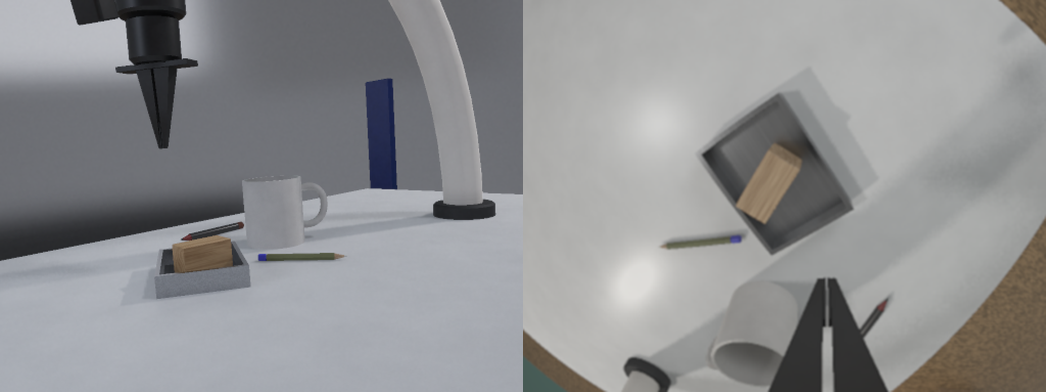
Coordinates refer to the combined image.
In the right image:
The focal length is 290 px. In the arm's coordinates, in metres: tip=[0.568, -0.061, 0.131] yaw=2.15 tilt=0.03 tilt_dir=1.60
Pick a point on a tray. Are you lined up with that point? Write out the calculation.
Tray: at (804, 193)
Spot straight below the gripper: (821, 189)
Error right in the image ≈ -0.016 m
Error up in the image ≈ -0.003 m
Image right, in the arm's axes = (cos(yaw), sin(yaw)) = (cos(2.15), sin(2.15)) = (-0.547, 0.837)
Image up, in the arm's axes = (-sin(yaw), cos(yaw)) = (-0.837, -0.547)
Move = error right × image right + error up × image up = -0.016 × (-0.547, 0.837) + (-0.003) × (-0.837, -0.547) = (0.011, -0.012) m
Goal = tip + move = (0.568, -0.061) + (0.011, -0.012) = (0.579, -0.073) m
Length of the move = √(0.011² + (-0.012)²) = 0.016 m
Lined up (within 0.02 m)? 0.016 < 0.02, so yes
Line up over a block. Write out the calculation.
Block: at (769, 182)
Spot straight below the gripper: (821, 189)
Error right in the image ≈ -0.041 m
Error up in the image ≈ 0.019 m
Image right, in the arm's axes = (cos(yaw), sin(yaw)) = (cos(2.15), sin(2.15)) = (-0.547, 0.837)
Image up, in the arm's axes = (-sin(yaw), cos(yaw)) = (-0.837, -0.547)
Move = error right × image right + error up × image up = -0.041 × (-0.547, 0.837) + 0.019 × (-0.837, -0.547) = (0.007, -0.045) m
Goal = tip + move = (0.568, -0.061) + (0.007, -0.045) = (0.575, -0.106) m
Length of the move = √(0.007² + (-0.045)²) = 0.046 m
Lined up before moving (within 0.02 m)? 0.046 ≥ 0.02, so no
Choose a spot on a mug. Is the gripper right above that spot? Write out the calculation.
Mug: at (759, 324)
Spot straight below the gripper: (821, 189)
Error right in the image ≈ -0.060 m
Error up in the image ≈ -0.108 m
Image right, in the arm's axes = (cos(yaw), sin(yaw)) = (cos(2.15), sin(2.15)) = (-0.547, 0.837)
Image up, in the arm's axes = (-sin(yaw), cos(yaw)) = (-0.837, -0.547)
Move = error right × image right + error up × image up = -0.060 × (-0.547, 0.837) + (-0.108) × (-0.837, -0.547) = (0.123, 0.009) m
Goal = tip + move = (0.568, -0.061) + (0.123, 0.009) = (0.691, -0.052) m
Length of the move = √(0.123² + 0.009²) = 0.123 m
Lined up (within 0.02 m)? 0.123 ≥ 0.02, so no
